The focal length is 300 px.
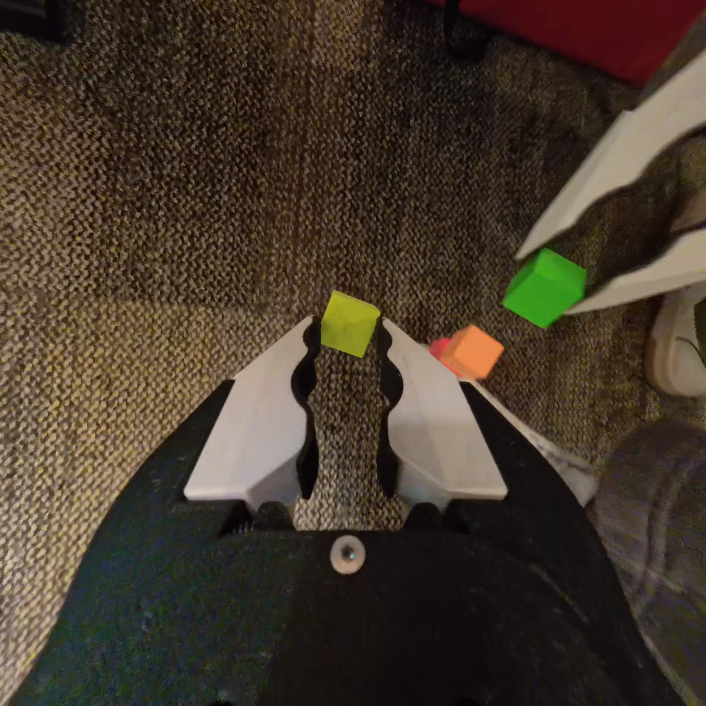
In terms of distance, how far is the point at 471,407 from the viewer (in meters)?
0.085

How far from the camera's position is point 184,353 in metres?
0.293

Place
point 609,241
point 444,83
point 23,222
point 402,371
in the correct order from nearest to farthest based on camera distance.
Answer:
point 402,371 < point 23,222 < point 444,83 < point 609,241

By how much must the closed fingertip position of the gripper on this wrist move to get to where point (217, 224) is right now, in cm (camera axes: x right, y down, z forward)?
(-13.7, -11.6, 14.8)

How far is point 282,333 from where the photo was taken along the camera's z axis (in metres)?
0.313

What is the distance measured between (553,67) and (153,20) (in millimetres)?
463

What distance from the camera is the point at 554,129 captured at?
0.381 metres

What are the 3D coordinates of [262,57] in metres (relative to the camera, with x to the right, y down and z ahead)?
(-0.094, -0.309, 0.310)

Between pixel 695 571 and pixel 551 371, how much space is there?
278 mm

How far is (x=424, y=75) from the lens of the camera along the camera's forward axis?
347 mm

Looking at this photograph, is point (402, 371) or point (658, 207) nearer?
point (402, 371)

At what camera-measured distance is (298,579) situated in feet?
0.155

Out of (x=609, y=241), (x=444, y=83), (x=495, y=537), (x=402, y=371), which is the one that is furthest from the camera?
(x=609, y=241)

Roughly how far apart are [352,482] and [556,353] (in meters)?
0.302

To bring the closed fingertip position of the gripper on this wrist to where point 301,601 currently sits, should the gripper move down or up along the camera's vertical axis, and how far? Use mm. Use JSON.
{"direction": "down", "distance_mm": 52}

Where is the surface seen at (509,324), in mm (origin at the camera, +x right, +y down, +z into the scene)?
(194, -35, 366)

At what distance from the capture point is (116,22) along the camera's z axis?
0.927 feet

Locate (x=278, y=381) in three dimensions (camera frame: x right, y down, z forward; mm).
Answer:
(-24, 9, 95)

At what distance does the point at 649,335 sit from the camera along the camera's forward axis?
403 millimetres

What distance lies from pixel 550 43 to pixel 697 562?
53.3 cm

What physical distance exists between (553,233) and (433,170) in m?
0.263

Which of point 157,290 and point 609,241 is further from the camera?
point 609,241

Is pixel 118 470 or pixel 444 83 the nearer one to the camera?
pixel 118 470

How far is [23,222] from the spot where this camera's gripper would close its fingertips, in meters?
0.334

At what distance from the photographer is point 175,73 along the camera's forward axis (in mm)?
293

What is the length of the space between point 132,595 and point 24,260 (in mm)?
361

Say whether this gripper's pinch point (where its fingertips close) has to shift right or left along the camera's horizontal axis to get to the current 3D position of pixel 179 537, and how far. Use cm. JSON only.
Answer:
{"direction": "left", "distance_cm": 3.3}
